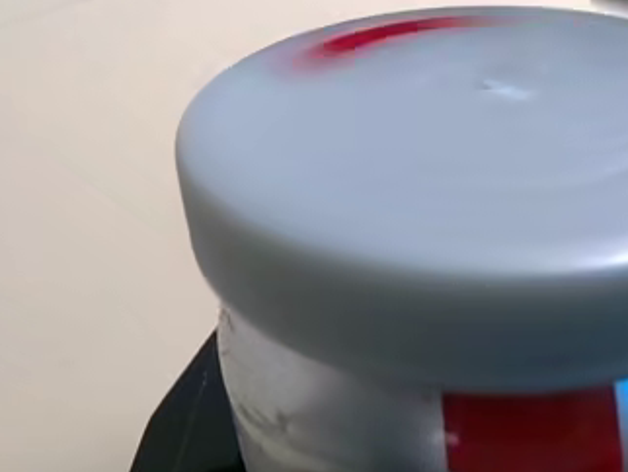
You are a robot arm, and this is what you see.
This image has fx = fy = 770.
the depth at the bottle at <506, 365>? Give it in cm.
Relative to the camera, the bottle at <506, 365> sits at a depth of 6.3 centimetres.
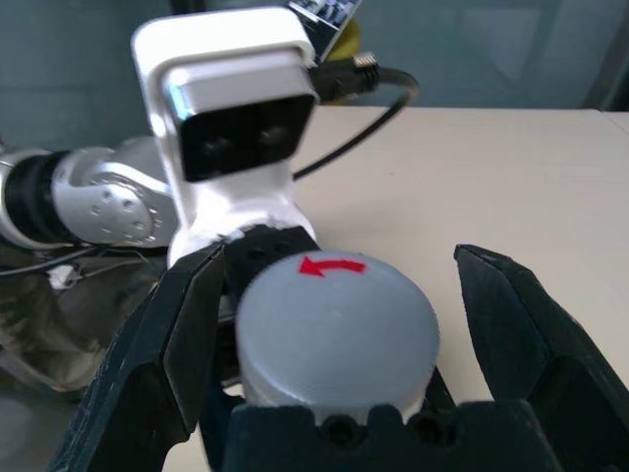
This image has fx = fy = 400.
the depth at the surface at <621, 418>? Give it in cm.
Relative to the camera, the surface at <621, 418> sits at a depth of 6.4 centimetres.
